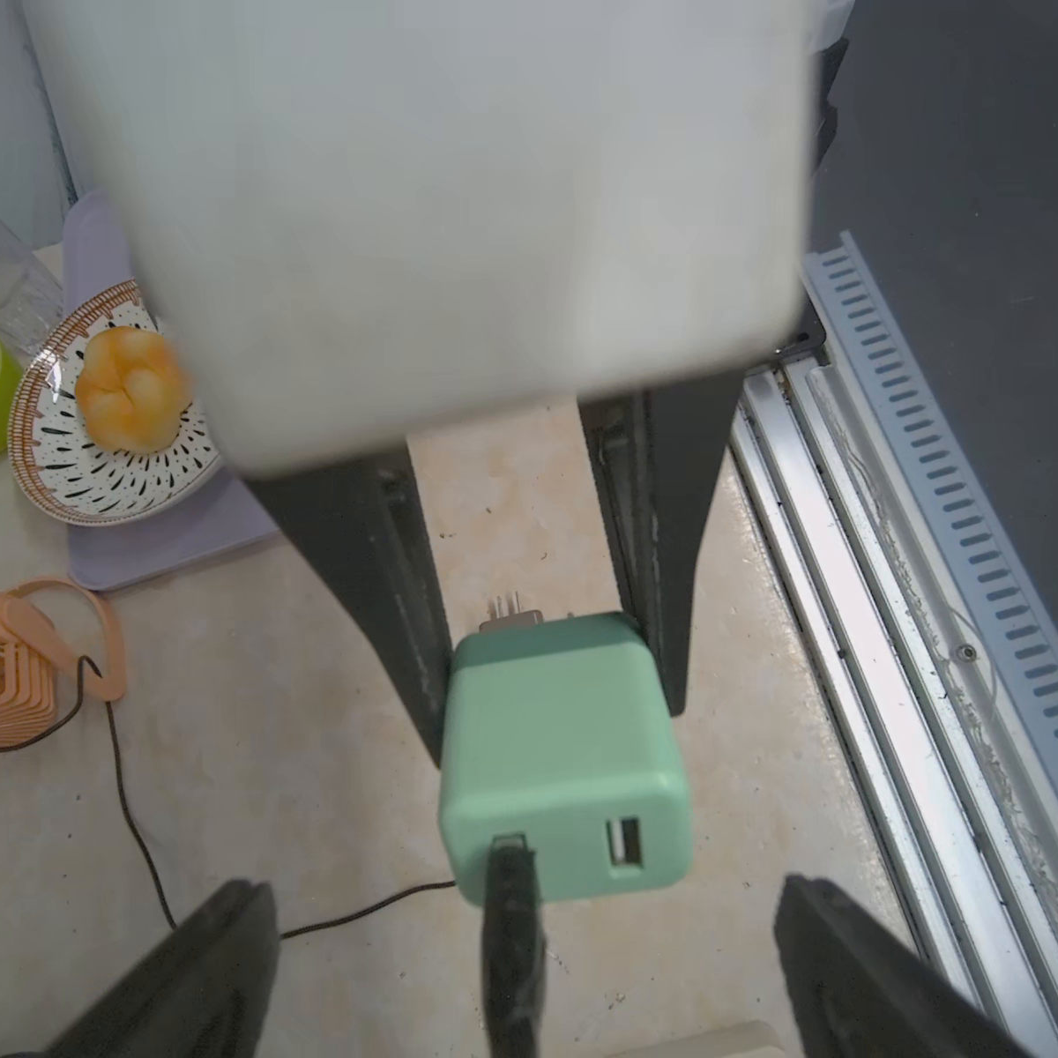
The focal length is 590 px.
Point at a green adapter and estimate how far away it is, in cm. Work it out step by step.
Location: (562, 762)
Edges: (441, 777), (675, 744)
Apparent size = √((675 − 441)² + (777 − 744)²) = 236 px
True size ≈ 3.8 cm
Depth = focal length × true size / apparent size = 590 × 3.8 / 236 = 9.5 cm
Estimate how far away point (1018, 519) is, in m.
0.36
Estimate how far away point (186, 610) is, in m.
0.42
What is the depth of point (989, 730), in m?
0.33
